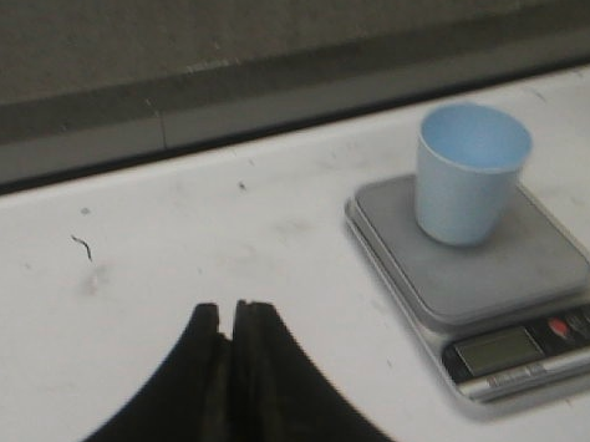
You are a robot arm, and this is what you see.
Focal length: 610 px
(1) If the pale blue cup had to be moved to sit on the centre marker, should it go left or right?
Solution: Left
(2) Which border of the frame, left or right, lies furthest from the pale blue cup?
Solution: Left
